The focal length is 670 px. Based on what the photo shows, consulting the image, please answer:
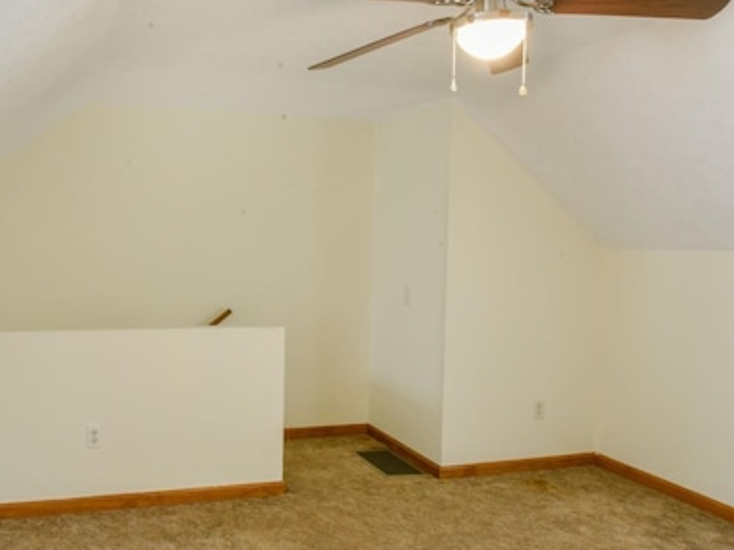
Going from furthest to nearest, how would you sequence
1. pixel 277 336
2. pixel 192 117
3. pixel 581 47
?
pixel 192 117 → pixel 277 336 → pixel 581 47

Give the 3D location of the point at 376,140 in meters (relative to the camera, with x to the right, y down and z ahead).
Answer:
(0.05, -0.94, 4.69)

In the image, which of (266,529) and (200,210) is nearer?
(266,529)

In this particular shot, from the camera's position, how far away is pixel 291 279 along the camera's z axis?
4553mm

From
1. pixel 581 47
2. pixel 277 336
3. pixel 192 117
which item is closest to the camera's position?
pixel 581 47

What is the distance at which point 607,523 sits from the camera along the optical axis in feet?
11.3

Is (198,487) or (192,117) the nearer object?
(198,487)

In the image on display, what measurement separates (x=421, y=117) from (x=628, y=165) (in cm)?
125

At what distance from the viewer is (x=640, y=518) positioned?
355 centimetres

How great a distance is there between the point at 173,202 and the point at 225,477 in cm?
177

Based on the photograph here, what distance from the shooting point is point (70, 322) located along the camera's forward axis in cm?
394

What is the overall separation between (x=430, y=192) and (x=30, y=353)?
2.41 m

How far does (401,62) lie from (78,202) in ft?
6.94

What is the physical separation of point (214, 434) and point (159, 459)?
0.30 meters

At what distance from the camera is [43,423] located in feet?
9.96

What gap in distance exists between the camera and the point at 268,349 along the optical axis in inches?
137

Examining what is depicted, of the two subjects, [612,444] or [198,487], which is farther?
[612,444]

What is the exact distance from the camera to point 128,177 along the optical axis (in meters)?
4.03

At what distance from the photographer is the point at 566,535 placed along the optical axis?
327 centimetres

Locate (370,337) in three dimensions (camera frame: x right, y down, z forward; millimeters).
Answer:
(12, 445, 4791)

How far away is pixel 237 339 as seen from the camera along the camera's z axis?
3416 millimetres

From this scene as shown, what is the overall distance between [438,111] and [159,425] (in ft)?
7.75

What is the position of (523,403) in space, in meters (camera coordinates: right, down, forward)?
(0.92, 0.77, 4.18)
